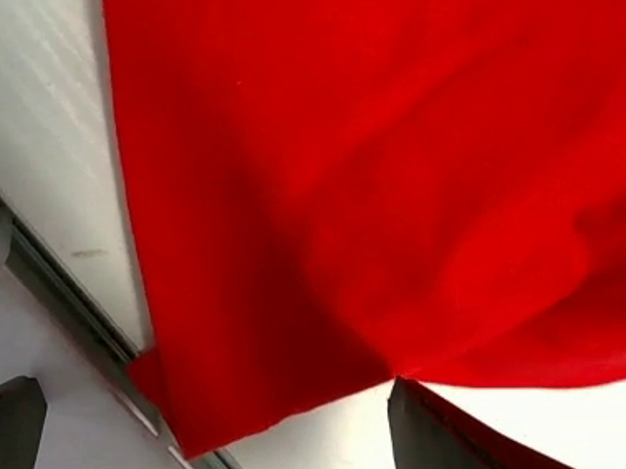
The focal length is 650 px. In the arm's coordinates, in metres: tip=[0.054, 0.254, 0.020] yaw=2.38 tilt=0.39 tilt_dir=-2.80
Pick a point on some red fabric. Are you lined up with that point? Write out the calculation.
Red fabric: at (443, 148)
Going straight down, the gripper lands at: (213, 390)
Gap right in the picture ≈ 0.049 m
Gap up in the picture ≈ 0.053 m
Picture right, in the arm's axes = (cos(yaw), sin(yaw)) = (cos(2.38), sin(2.38)) = (-0.724, 0.690)
Picture up, in the arm's axes = (-sin(yaw), cos(yaw)) = (-0.690, -0.724)
Move = gap right * picture right + gap up * picture up = 0.049 * (-0.724, 0.690) + 0.053 * (-0.690, -0.724) = (-0.072, -0.005) m
Target = tip + move = (0.054, 0.254) + (-0.072, -0.005) = (-0.018, 0.249) m
Distance to move = sqrt((-0.072)^2 + (-0.005)^2) = 0.072 m
Lined up (within 0.02 m)? 0.072 >= 0.02, so no
